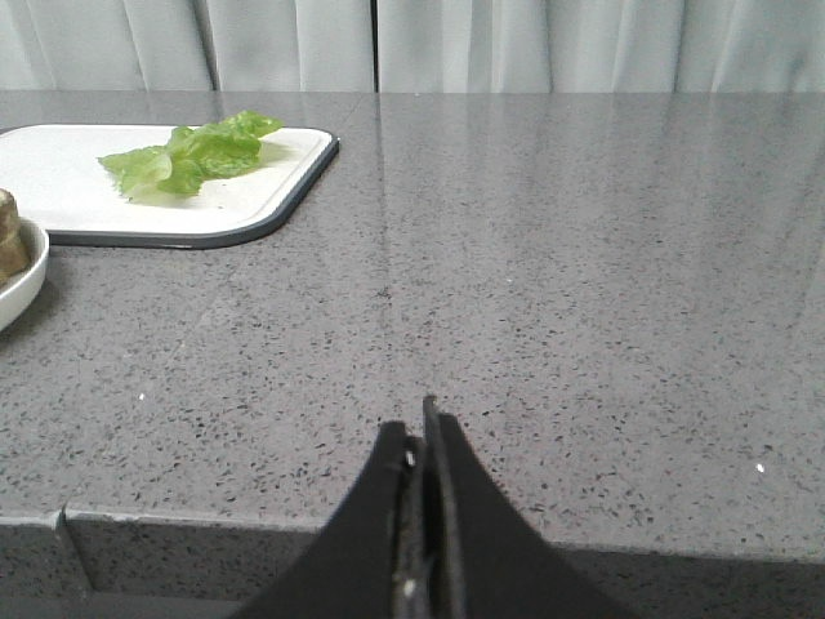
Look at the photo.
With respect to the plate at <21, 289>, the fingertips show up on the right side of the frame.
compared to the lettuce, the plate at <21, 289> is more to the left in this shot.
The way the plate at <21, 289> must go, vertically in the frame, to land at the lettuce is up.
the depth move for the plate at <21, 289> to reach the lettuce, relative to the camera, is farther
